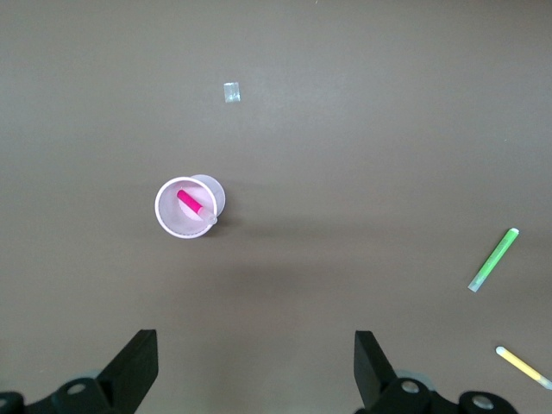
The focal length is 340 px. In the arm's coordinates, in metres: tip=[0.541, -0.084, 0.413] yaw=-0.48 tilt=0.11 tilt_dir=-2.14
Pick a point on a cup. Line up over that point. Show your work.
Cup: at (178, 220)
Where the gripper would land: (275, 198)
Error right in the picture ≈ -0.153 m
Error up in the picture ≈ -0.024 m
Picture right, in the arm's axes = (cos(yaw), sin(yaw)) = (cos(-0.48), sin(-0.48)) = (0.887, -0.462)
Picture up, in the arm's axes = (-sin(yaw), cos(yaw)) = (0.462, 0.887)
Move = error right · picture right + error up · picture up = -0.153 · (0.887, -0.462) + (-0.024) · (0.462, 0.887) = (-0.147, 0.049) m
New position = tip + move = (0.541, -0.084) + (-0.147, 0.049) = (0.394, -0.035) m
Distance to move = √((-0.147)² + 0.049²) = 0.155 m
Lined up before the move (within 0.02 m)? 0.155 ≥ 0.02, so no
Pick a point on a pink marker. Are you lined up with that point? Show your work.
Pink marker: at (185, 197)
Where the gripper would land: (275, 198)
Error right in the picture ≈ -0.148 m
Error up in the picture ≈ 0.009 m
Picture right, in the arm's axes = (cos(yaw), sin(yaw)) = (cos(-0.48), sin(-0.48)) = (0.887, -0.462)
Picture up, in the arm's axes = (-sin(yaw), cos(yaw)) = (0.462, 0.887)
Move = error right · picture right + error up · picture up = -0.148 · (0.887, -0.462) + 0.009 · (0.462, 0.887) = (-0.127, 0.076) m
New position = tip + move = (0.541, -0.084) + (-0.127, 0.076) = (0.414, -0.008) m
Distance to move = √((-0.127)² + 0.076²) = 0.148 m
Lined up (within 0.02 m)? 0.148 ≥ 0.02, so no
